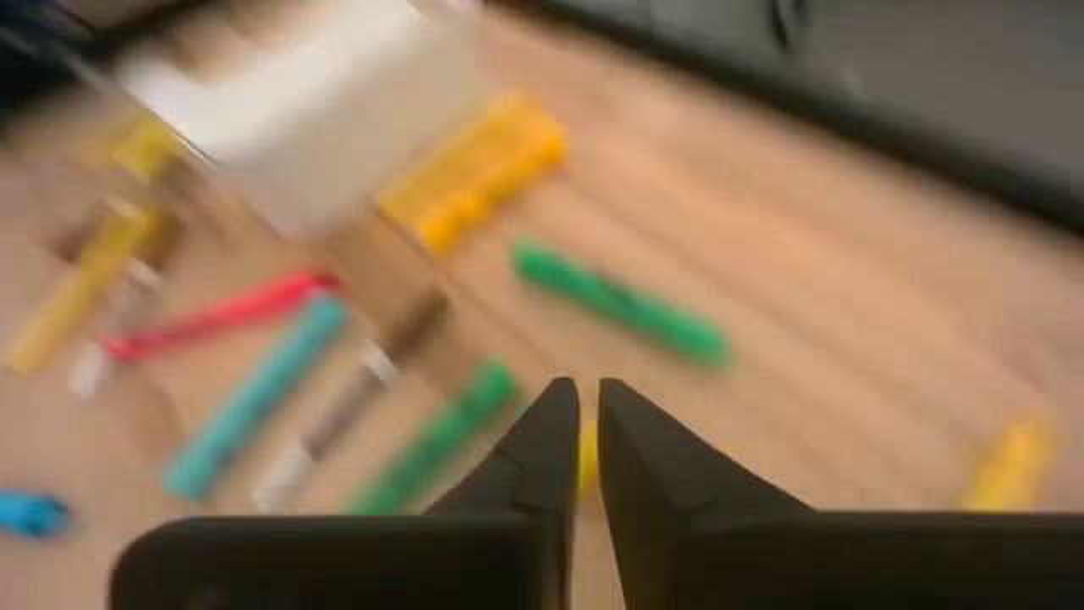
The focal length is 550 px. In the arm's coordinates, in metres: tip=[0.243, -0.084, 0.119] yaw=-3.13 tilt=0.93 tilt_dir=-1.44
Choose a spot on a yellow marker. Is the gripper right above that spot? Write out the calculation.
Yellow marker: pixel (1010, 475)
Going straight down, the gripper lands at: (618, 531)
Error right in the image ~ 0.154 m
Error up in the image ~ 0.015 m
Image right, in the arm's axes = (cos(yaw), sin(yaw)) = (cos(-3.13), sin(-3.13)) = (-1.000, -0.012)
Image up, in the arm's axes = (-sin(yaw), cos(yaw)) = (0.012, -1.000)
Move = error right * image right + error up * image up = 0.154 * (-1.000, -0.012) + 0.015 * (0.012, -1.000) = (-0.154, -0.017) m
New position = tip + move = (0.243, -0.084) + (-0.154, -0.017) = (0.089, -0.101) m
Distance to move = sqrt((-0.154)**2 + (-0.017)**2) = 0.155 m
Lined up (within 0.02 m)? 0.155 >= 0.02, so no
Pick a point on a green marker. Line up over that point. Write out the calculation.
Green marker: pixel (547, 270)
Going straight down, the gripper lands at: (618, 531)
Error right in the image ~ -0.027 m
Error up in the image ~ 0.133 m
Image right, in the arm's axes = (cos(yaw), sin(yaw)) = (cos(-3.13), sin(-3.13)) = (-1.000, -0.012)
Image up, in the arm's axes = (-sin(yaw), cos(yaw)) = (0.012, -1.000)
Move = error right * image right + error up * image up = -0.027 * (-1.000, -0.012) + 0.133 * (0.012, -1.000) = (0.029, -0.133) m
New position = tip + move = (0.243, -0.084) + (0.029, -0.133) = (0.272, -0.217) m
Distance to move = sqrt(0.029**2 + (-0.133)**2) = 0.136 m
Lined up to begin with (within 0.02 m)? 0.136 >= 0.02, so no
